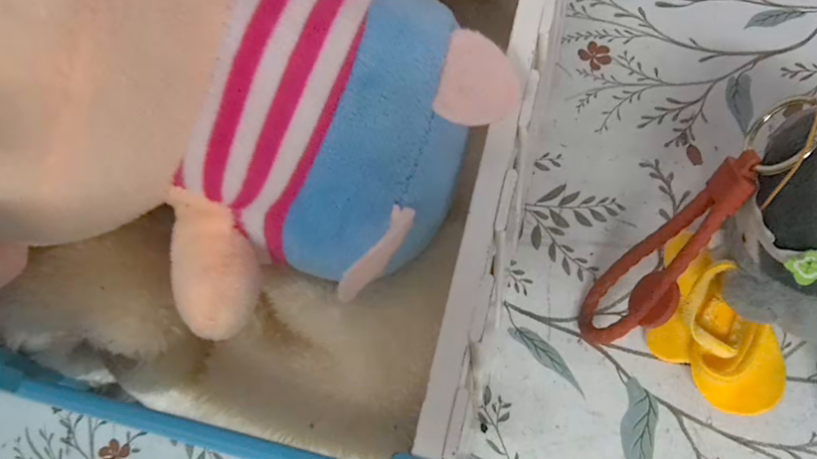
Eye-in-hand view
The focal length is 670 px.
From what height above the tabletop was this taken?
27.3 cm
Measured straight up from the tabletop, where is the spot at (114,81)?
14.2 cm
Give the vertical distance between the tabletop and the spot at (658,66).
0.0 cm
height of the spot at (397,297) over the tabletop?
7.4 cm
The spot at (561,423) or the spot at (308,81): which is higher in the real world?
the spot at (308,81)
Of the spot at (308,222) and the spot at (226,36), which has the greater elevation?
the spot at (226,36)
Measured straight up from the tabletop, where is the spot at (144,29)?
14.4 cm
